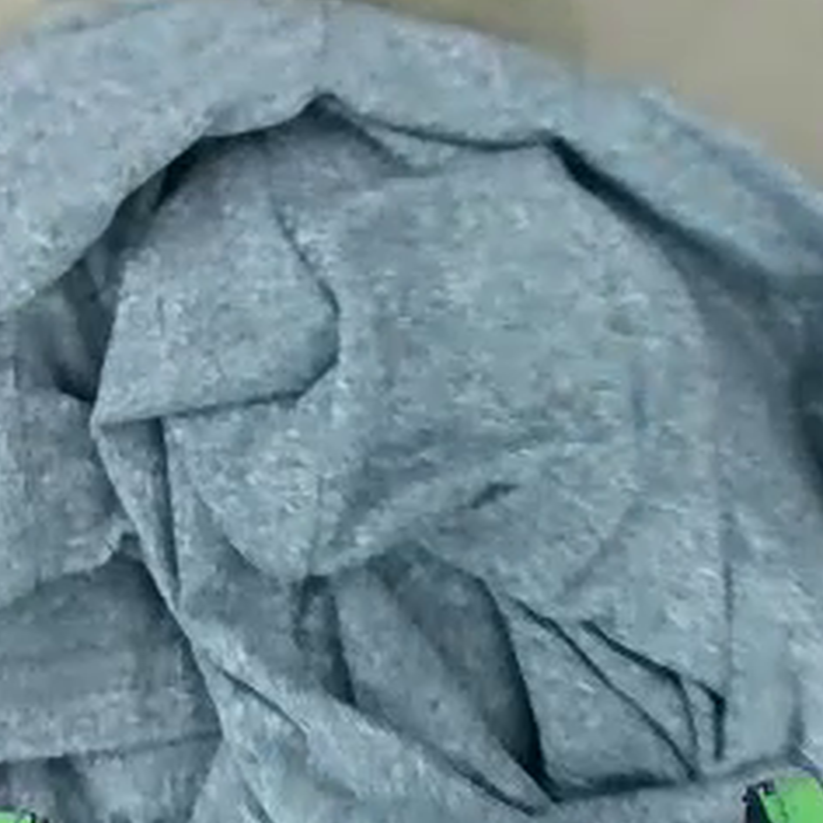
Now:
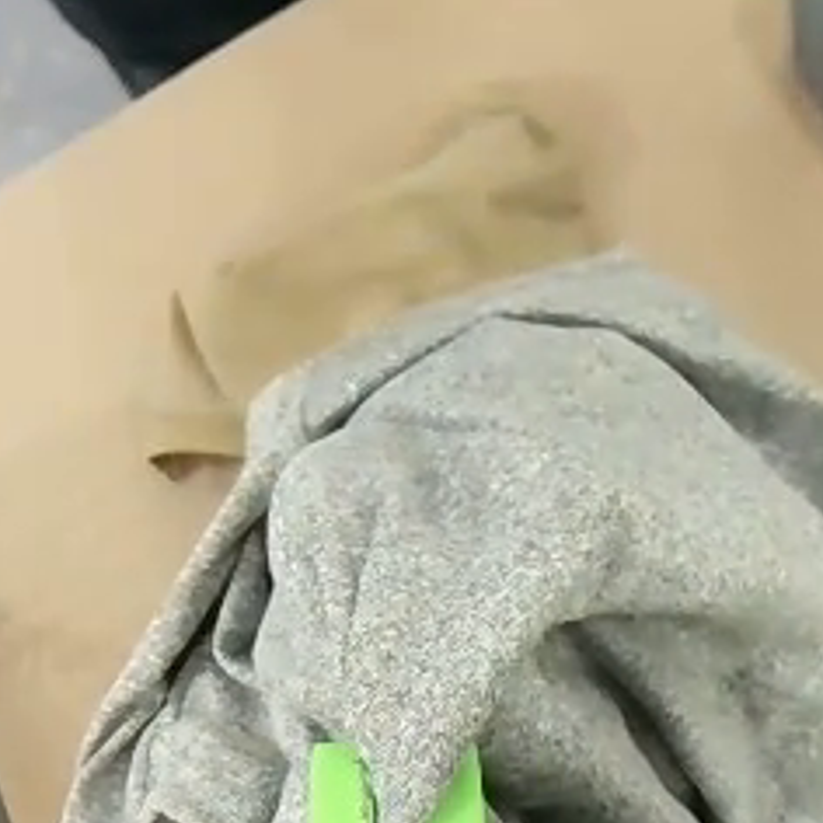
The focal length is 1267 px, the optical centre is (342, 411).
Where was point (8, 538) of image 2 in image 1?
out of view
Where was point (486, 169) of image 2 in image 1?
out of view
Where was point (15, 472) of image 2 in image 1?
out of view
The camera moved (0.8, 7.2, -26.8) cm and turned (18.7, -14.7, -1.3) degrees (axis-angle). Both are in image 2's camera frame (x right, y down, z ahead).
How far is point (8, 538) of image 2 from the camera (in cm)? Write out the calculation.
In image 1: out of view, so can't triangulate
Estimated depth ~ 55.5 cm
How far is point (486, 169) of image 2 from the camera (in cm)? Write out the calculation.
In image 1: out of view, so can't triangulate
Estimated depth ~ 48.2 cm
